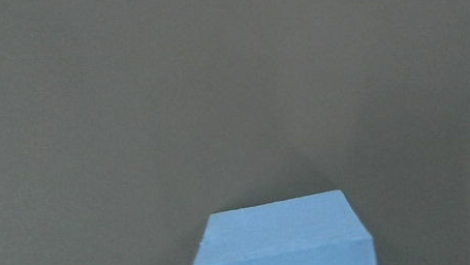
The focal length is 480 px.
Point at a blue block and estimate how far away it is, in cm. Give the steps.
Position in the image: (294, 259)
Endpoints: (197, 255), (374, 255)
Size in pixels = 374 - 197 = 177 px
True size ≈ 5.9 cm
Depth = focal length * true size / size in pixels = 480 * 5.9 / 177 = 16.0 cm
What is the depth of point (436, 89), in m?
0.216
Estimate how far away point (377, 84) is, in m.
0.215
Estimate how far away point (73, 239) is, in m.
0.215
